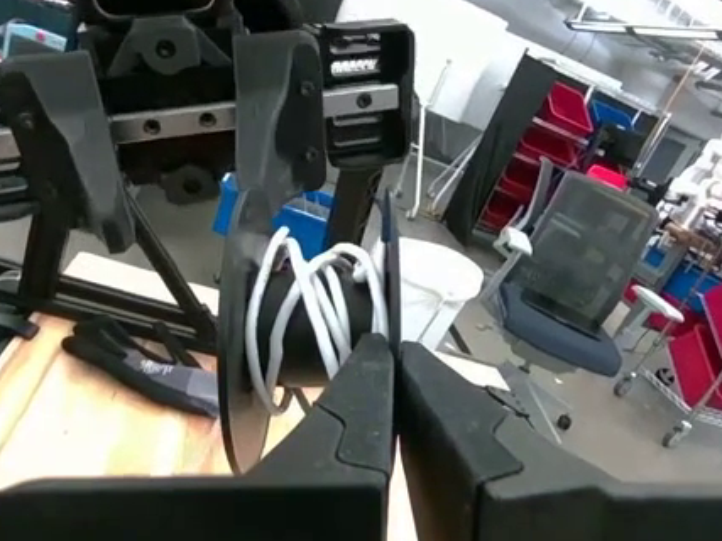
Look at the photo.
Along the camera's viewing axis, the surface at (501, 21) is 15.4 ft out.
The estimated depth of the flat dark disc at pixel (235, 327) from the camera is 0.4 ft.
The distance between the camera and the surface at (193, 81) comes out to 0.7 ft.
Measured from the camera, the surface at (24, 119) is 0.6 ft away.
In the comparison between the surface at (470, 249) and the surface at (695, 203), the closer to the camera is the surface at (695, 203).
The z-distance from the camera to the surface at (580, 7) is 16.9 ft.
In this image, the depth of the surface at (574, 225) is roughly 8.0 ft.
